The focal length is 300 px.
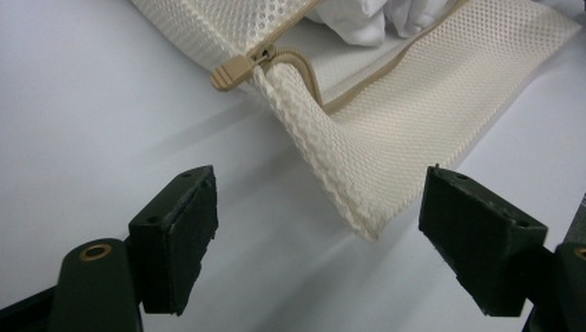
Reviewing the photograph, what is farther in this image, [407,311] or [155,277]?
[407,311]

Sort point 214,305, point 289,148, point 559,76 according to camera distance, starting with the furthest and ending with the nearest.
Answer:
point 559,76, point 289,148, point 214,305

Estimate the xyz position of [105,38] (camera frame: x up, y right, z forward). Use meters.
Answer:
(0.083, -0.121, 0.192)

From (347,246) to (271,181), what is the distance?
4.9 cm

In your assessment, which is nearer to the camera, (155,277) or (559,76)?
(155,277)

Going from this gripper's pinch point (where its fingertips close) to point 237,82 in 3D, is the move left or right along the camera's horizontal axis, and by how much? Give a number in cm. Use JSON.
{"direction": "left", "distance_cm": 3.1}

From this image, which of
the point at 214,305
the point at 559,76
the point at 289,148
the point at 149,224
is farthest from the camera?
the point at 559,76

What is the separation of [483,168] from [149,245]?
187mm

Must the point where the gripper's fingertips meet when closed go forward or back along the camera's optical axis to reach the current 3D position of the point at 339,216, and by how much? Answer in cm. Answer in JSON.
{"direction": "forward", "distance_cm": 3.5}

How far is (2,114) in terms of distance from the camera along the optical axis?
152 millimetres

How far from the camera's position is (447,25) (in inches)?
9.05

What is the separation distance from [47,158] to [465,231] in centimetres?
17.7

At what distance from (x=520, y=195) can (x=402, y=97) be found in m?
0.090

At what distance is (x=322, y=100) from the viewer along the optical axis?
0.182 meters

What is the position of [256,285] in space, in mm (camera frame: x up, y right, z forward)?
(-50, -16, 126)

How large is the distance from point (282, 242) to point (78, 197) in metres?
0.095

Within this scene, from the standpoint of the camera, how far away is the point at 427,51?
0.221m

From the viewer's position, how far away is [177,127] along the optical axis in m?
0.163

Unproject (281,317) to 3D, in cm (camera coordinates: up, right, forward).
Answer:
(-6.1, -0.5, 12.1)

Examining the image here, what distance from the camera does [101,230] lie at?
12.9 centimetres

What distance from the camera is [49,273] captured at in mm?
117

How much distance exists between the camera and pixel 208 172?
0.093 meters

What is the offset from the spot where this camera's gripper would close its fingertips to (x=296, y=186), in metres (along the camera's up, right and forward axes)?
(-0.003, -0.008, 0.041)

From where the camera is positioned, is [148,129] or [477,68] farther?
[477,68]

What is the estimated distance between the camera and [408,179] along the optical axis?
0.161m

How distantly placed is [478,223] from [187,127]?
0.465 ft

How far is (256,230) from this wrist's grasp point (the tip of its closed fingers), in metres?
0.043
